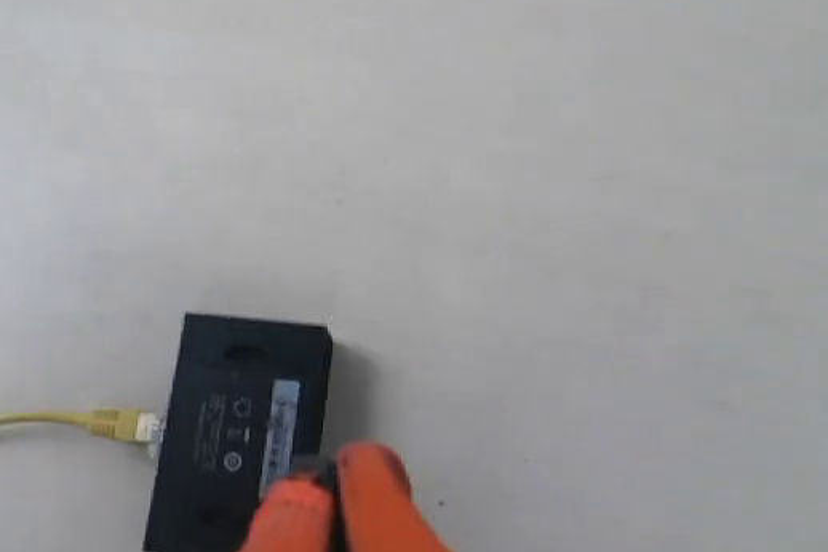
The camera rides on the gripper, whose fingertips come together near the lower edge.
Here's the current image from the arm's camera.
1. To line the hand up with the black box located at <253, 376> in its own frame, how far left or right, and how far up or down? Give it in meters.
Left by 0.027 m / down by 0.046 m.
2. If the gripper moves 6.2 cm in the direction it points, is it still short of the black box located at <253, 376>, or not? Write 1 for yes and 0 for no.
1
